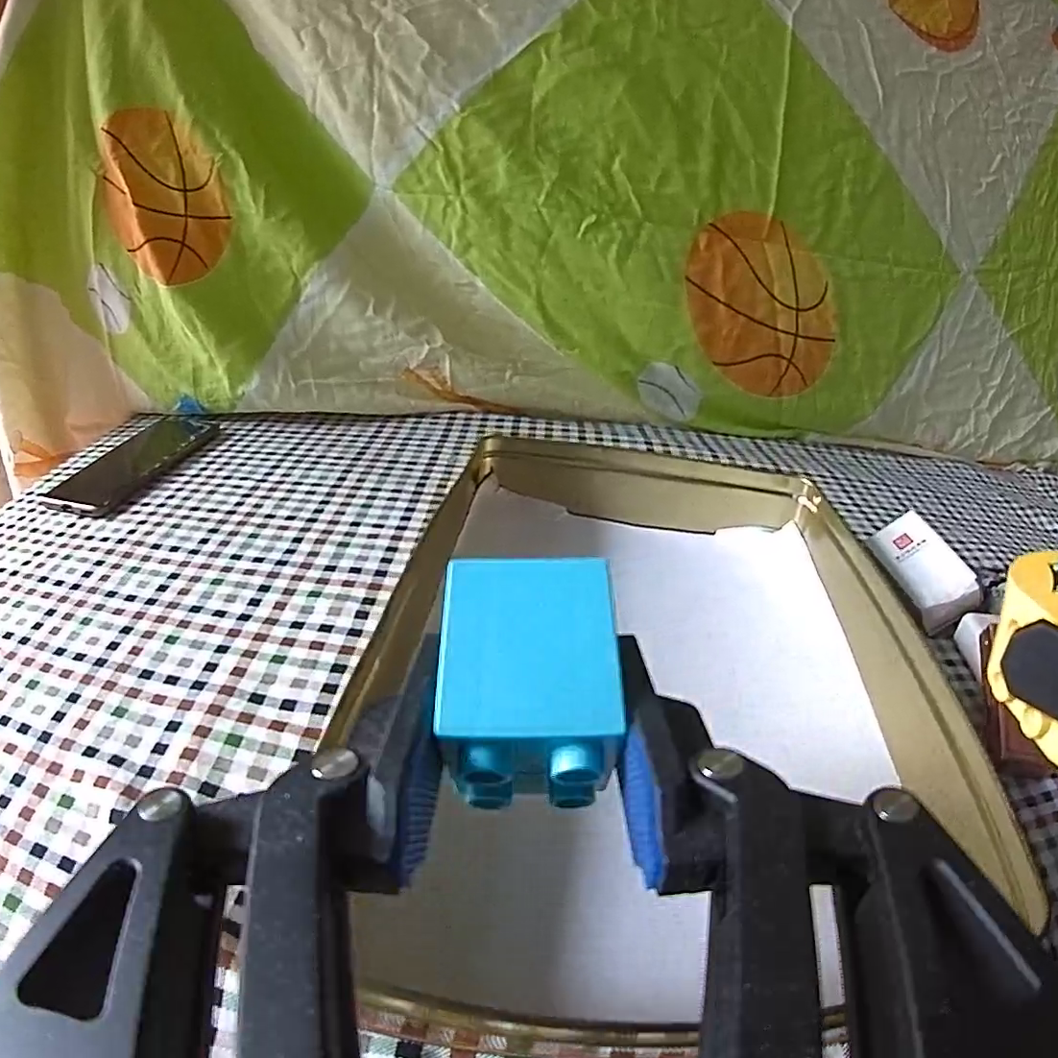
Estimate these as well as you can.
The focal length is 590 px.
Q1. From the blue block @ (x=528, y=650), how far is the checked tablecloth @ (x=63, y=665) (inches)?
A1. 9.2

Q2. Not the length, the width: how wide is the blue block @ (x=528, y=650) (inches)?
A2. 1.2

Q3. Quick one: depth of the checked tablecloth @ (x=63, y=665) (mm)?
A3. 194

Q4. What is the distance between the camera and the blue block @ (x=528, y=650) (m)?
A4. 0.098

